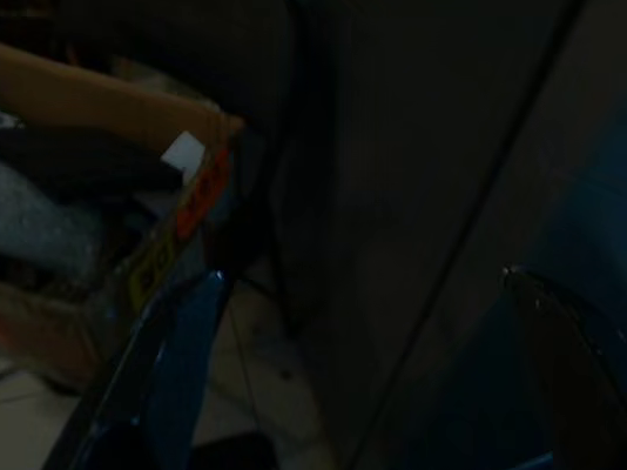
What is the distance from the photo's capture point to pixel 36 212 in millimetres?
483

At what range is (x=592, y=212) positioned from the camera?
0.289 meters

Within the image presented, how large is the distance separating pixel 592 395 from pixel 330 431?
84.1 cm

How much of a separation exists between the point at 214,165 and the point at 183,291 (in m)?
0.511

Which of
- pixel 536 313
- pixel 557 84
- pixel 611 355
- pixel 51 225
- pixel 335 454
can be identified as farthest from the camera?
pixel 335 454

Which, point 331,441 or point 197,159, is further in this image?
point 331,441

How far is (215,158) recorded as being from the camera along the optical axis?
588 millimetres

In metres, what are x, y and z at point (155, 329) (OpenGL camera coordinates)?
(-0.027, -0.016, -0.083)

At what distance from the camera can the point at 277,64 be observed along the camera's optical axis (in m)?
0.575

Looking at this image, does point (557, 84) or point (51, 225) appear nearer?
point (557, 84)

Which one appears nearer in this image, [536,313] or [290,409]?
[536,313]

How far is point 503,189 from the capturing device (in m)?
0.317

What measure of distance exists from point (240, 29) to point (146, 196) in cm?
23.6

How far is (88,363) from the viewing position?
0.458 m

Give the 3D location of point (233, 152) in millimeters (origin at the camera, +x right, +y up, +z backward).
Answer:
(-102, 106, -614)

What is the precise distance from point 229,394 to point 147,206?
49.8 centimetres

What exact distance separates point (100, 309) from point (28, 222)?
0.128 m

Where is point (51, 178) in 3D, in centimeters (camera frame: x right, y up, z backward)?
(-25.5, 5.6, -47.2)

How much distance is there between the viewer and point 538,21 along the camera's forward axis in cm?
26.5

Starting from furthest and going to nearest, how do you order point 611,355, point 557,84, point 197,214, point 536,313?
point 197,214
point 557,84
point 536,313
point 611,355

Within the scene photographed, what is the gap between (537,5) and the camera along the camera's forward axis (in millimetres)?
264

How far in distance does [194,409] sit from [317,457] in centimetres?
85.1

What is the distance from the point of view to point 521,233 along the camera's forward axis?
0.307 metres
